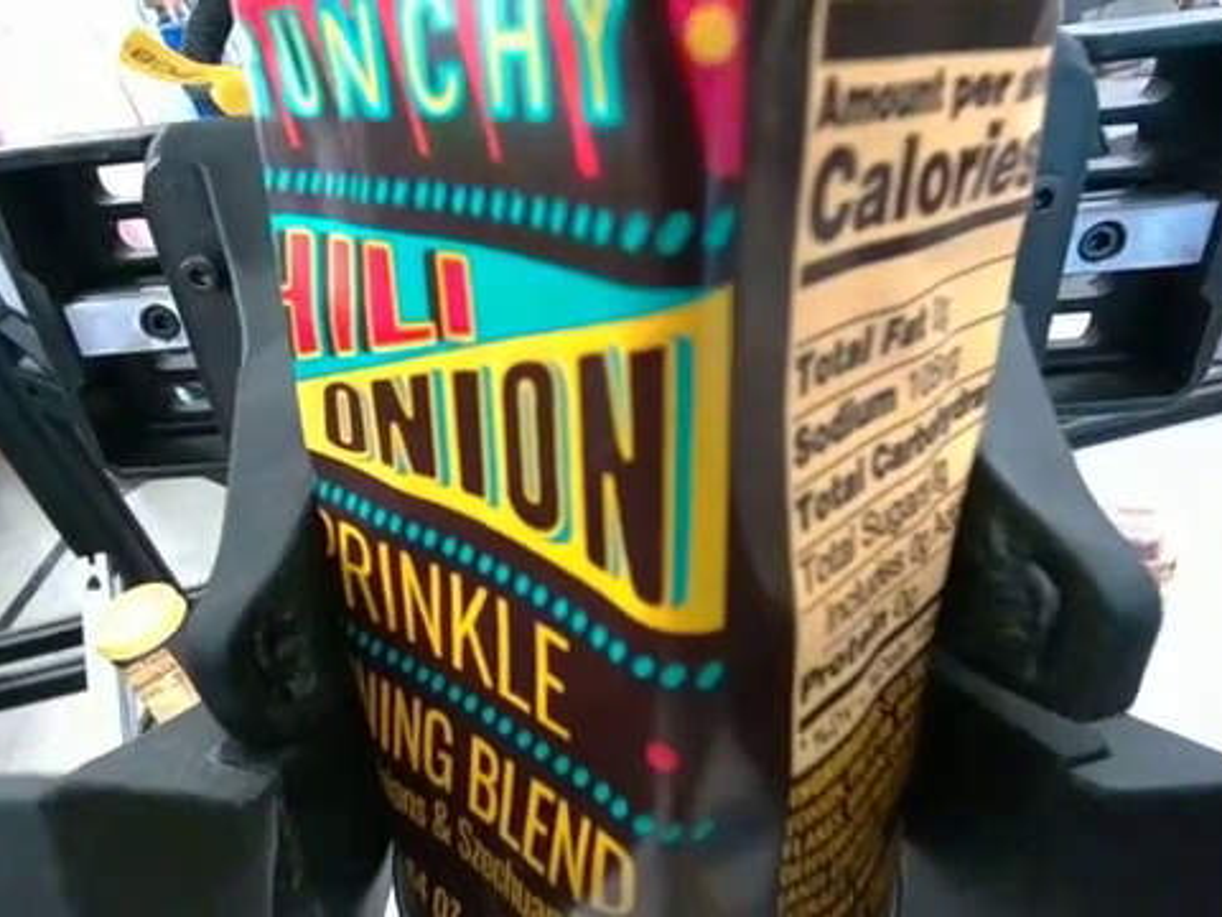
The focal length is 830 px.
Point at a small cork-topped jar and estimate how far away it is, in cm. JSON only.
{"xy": [146, 615], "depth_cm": 46.0}
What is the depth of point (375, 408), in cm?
6.5
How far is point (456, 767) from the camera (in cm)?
7.1
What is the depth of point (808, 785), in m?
0.060
